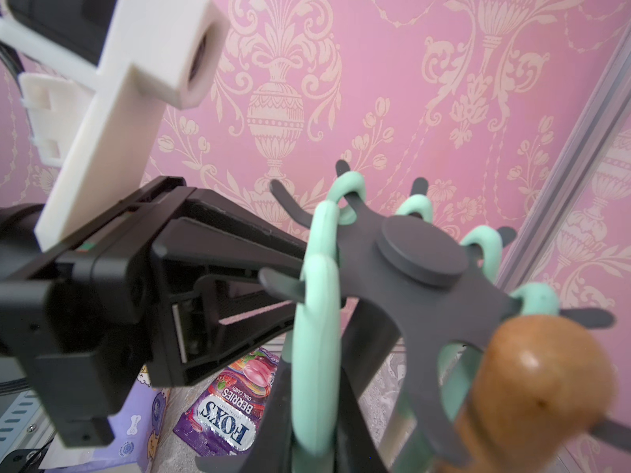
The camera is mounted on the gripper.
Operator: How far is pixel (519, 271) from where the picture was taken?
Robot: 52.5 centimeters
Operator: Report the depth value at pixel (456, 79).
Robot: 36.7 centimeters
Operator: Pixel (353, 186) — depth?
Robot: 11.1 centimeters
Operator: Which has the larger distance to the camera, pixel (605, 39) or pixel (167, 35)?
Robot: pixel (605, 39)
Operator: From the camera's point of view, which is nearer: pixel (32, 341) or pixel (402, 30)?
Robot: pixel (32, 341)
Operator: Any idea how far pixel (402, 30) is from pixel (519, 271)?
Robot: 46.1 centimeters
